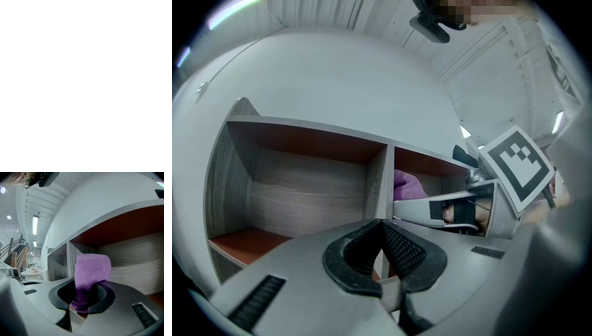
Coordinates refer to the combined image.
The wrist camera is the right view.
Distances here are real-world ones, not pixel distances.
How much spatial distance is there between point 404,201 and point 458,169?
24.8 centimetres

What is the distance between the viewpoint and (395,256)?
0.072m

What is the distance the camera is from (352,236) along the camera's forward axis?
66 millimetres

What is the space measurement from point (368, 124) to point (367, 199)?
0.746 ft

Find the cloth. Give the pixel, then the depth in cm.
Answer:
(407, 185), 14.5 cm

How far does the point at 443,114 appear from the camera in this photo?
534mm

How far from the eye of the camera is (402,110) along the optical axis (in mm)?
386

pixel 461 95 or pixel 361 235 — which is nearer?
pixel 361 235

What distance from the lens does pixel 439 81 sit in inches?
30.19

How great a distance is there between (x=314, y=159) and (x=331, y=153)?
65mm

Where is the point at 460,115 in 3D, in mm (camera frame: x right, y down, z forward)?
(1801, -1200, 1814)

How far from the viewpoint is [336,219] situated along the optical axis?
211 millimetres

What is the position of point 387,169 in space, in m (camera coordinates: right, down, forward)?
(0.007, 0.002, 0.143)

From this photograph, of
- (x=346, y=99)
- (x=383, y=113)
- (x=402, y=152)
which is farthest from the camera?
(x=383, y=113)

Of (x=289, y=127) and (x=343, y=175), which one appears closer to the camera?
(x=289, y=127)

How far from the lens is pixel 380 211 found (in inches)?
5.62

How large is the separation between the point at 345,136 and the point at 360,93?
1.017 ft

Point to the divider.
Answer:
(378, 184)

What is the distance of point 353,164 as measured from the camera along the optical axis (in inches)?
10.07
